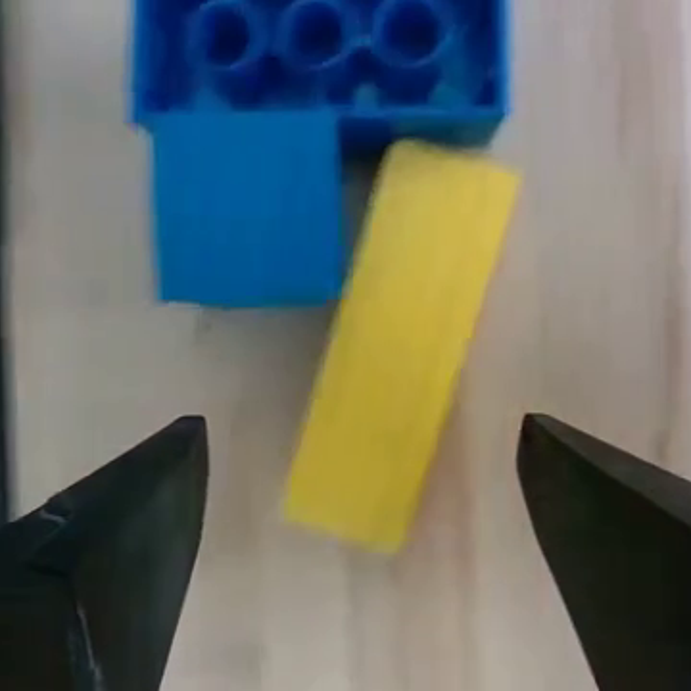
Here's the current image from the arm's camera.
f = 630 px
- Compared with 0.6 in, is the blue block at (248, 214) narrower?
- no
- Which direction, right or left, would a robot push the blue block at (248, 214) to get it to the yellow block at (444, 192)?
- right
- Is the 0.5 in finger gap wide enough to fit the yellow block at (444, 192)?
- no
